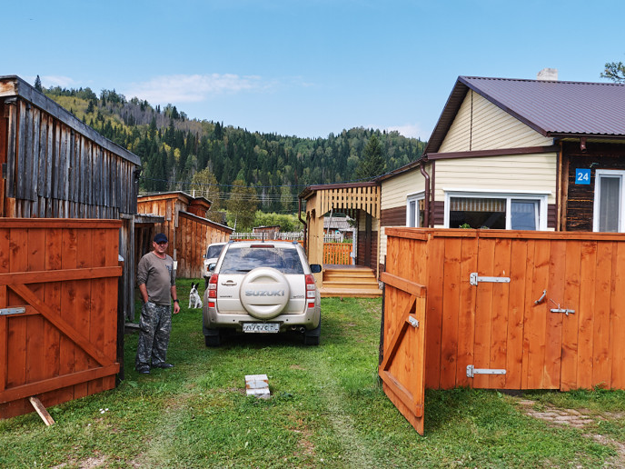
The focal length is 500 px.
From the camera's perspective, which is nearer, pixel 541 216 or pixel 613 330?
pixel 613 330

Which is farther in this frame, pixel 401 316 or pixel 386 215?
pixel 386 215

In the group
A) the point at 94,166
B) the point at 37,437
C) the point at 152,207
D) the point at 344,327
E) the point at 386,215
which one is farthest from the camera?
the point at 152,207

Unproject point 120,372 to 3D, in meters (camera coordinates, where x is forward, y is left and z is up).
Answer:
(6.04, 2.34, -1.68)

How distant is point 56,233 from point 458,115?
1430 cm

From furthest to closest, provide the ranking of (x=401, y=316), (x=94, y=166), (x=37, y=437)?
(x=94, y=166)
(x=401, y=316)
(x=37, y=437)

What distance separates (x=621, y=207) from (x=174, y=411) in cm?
998

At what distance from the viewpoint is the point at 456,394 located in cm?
551

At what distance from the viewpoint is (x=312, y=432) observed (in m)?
4.64

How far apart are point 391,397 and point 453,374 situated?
791 millimetres

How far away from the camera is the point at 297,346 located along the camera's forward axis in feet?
27.2

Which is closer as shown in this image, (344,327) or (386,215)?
(344,327)

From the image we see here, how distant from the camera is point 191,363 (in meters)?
7.08

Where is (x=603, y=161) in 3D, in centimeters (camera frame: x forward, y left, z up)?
(1052, -609, 153)

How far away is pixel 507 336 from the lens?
5.73m

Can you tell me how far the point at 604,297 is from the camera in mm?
5884

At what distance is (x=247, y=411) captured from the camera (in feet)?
16.7

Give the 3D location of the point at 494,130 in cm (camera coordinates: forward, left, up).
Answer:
(1352, -491, 281)

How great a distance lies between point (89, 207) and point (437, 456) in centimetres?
630

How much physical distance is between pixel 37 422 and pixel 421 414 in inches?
142

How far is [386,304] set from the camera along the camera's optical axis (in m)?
5.98

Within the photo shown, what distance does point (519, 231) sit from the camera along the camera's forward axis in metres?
5.64

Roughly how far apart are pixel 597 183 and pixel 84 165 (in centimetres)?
992
